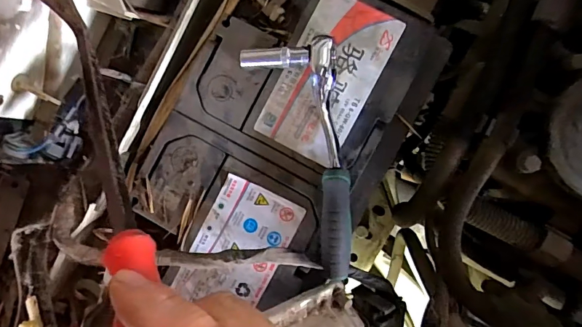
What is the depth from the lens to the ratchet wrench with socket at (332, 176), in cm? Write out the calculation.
Opposite edges: (313, 38), (341, 281)
True size across the view ≈ 16.1 cm
Size in pixels = sqrt((341 - 313)^2 + (281 - 38)^2) = 245 px
Focal length ≈ 400 px
Depth = focal length * true size / size in pixels = 400 * 16.1 / 245 = 26.3 cm
